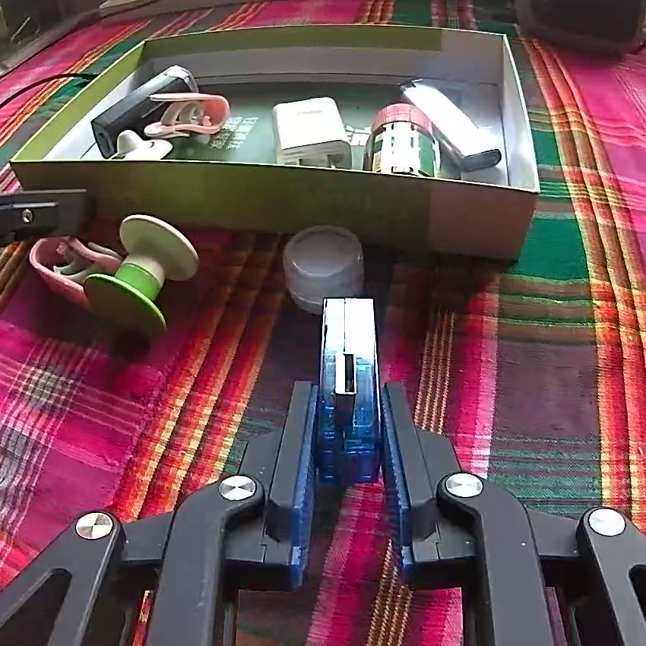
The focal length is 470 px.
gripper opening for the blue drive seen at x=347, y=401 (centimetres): 1.5
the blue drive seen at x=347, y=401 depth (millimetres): 108
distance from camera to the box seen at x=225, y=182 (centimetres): 17.0
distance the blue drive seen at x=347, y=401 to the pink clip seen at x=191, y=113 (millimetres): 184
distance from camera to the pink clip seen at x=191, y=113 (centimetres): 22.6
